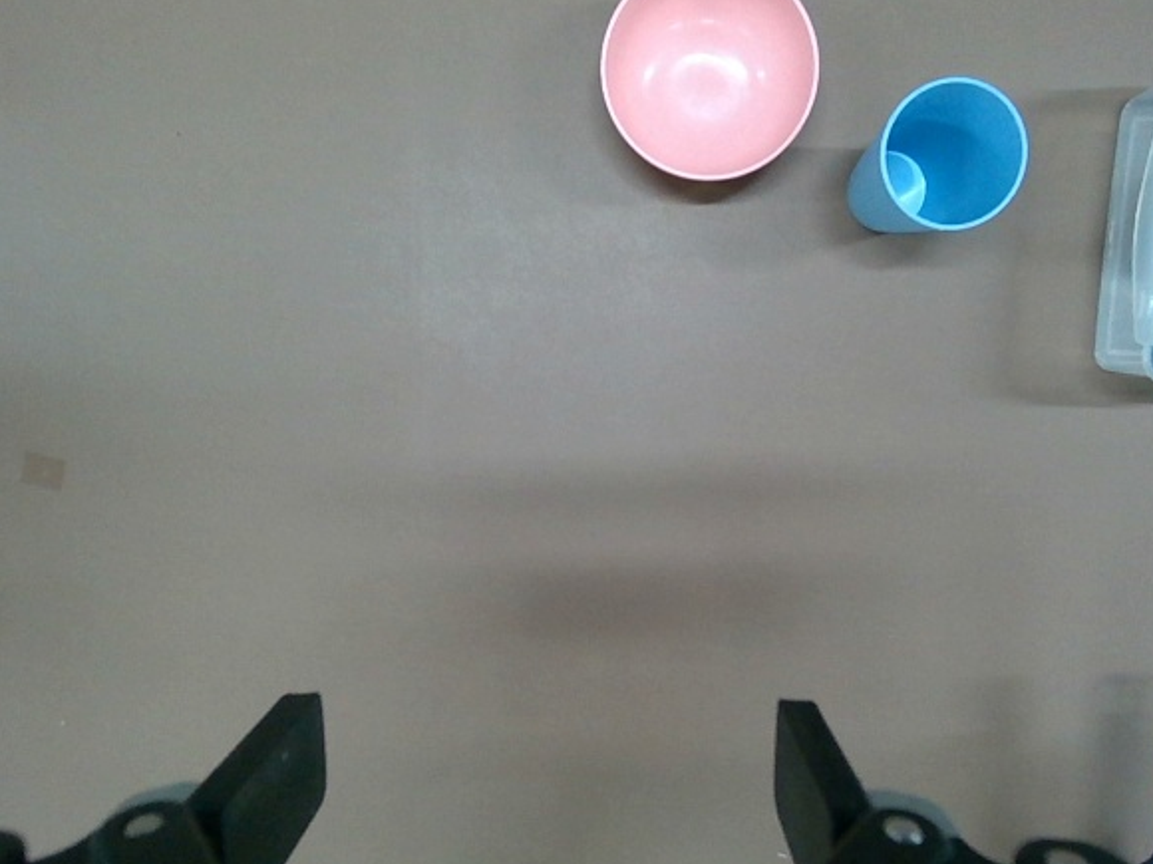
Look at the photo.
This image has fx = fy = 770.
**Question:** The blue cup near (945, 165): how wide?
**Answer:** 8.9 centimeters

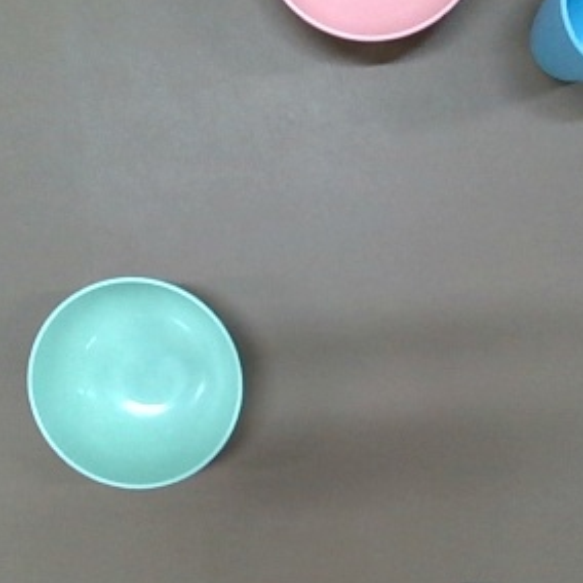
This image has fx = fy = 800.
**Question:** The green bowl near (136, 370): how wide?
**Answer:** 13.8 centimeters

